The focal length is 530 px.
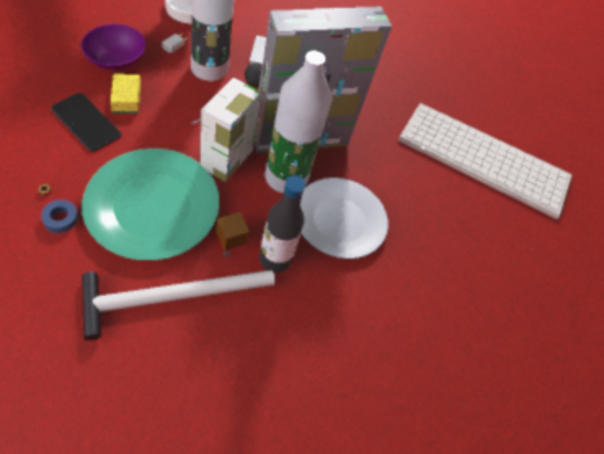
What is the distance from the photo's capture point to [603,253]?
1120 mm

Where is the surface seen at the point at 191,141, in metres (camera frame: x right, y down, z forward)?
(-0.232, -0.179, 1.094)

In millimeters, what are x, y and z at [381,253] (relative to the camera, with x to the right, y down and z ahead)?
(147, 49, 1029)

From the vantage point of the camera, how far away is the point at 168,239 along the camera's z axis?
95.7 centimetres

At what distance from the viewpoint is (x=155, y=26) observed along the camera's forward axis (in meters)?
1.264

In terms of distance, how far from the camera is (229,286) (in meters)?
0.914

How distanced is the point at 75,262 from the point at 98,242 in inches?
2.03

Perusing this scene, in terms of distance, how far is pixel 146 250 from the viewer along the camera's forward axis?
0.929 meters

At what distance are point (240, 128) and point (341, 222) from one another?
0.268 metres

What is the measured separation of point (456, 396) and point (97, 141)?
80.8 centimetres

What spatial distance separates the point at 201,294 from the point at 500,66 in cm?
99.2

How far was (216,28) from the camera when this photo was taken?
1.077 metres

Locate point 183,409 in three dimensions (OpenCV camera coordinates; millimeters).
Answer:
(-181, 275, 820)

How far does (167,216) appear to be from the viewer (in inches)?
38.77

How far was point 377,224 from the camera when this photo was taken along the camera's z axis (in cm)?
104.8

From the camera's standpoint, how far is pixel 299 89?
855 mm
